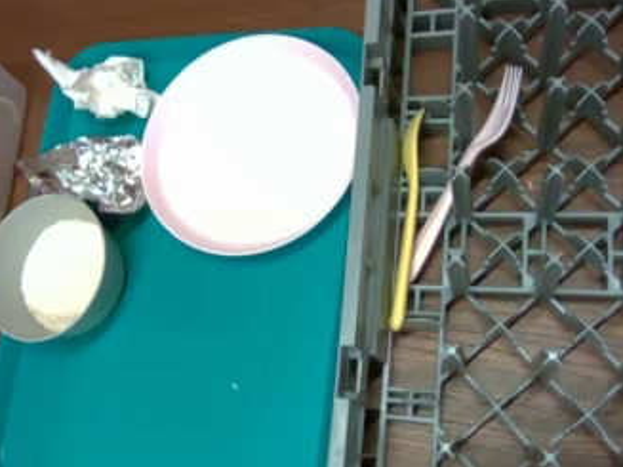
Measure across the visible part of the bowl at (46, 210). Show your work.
Actual size ≈ 11.7 cm
Opposite edges: (52, 195), (52, 338)
Apparent size = 338 - 195 = 143 px
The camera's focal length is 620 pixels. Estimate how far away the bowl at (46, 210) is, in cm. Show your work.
Depth = focal length · actual size / apparent size = 620 · 11.7 / 143 = 50.7 cm
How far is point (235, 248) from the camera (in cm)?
47.4
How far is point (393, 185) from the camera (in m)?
0.412
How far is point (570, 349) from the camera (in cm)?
39.5
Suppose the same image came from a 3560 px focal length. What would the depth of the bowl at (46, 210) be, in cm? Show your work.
Depth = focal length · actual size / apparent size = 3560 · 11.7 / 143 = 291.3 cm
